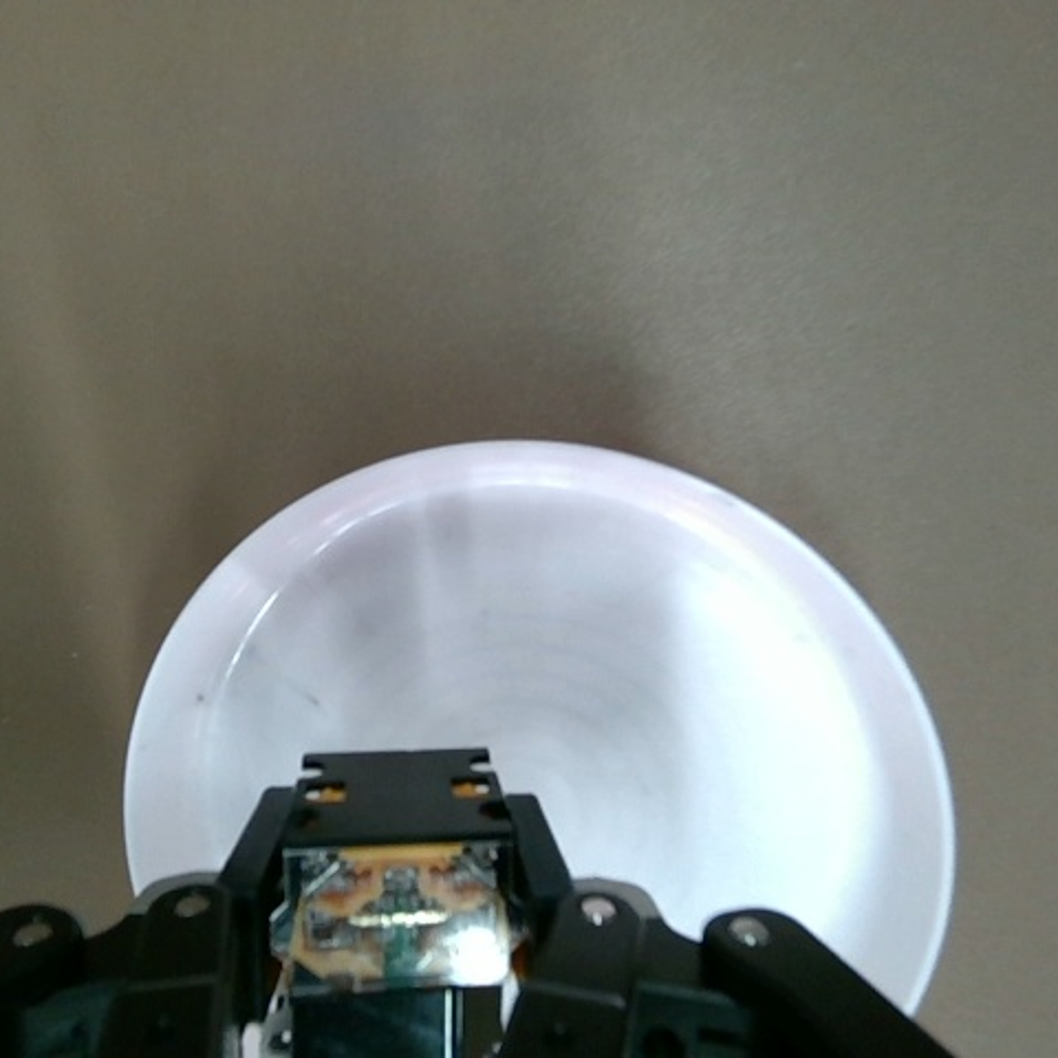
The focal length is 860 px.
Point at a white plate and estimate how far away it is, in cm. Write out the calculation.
Pixel: (580, 611)
Edges: (169, 638), (942, 758)
Span in the image = √((942 − 169)² + (758 − 638)²) = 782 px
Physical span ≈ 17.2 cm
Depth = focal length × physical span ÷ span in the image = 860 × 17.2 ÷ 782 = 18.9 cm
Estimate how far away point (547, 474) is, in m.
0.182
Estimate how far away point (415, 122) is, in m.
0.186
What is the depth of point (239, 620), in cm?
19.5
